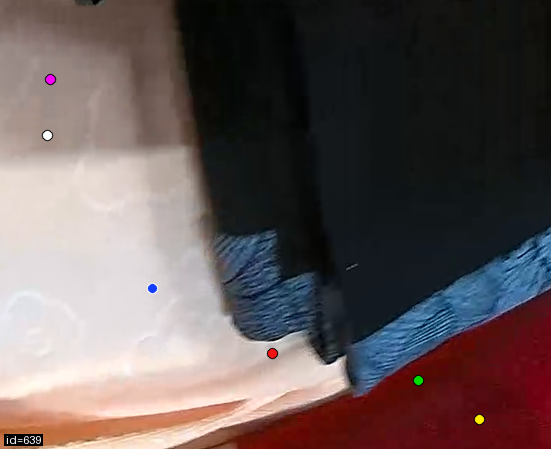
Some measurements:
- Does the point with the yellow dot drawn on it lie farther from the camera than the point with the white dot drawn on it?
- Yes.
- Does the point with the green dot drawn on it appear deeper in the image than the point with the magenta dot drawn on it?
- Yes.
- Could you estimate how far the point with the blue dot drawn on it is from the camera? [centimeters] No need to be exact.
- Approx. 19 cm.
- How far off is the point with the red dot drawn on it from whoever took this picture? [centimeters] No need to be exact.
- Approx. 22 cm.
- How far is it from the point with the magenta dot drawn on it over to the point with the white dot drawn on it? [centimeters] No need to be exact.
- Approx. 2 cm.
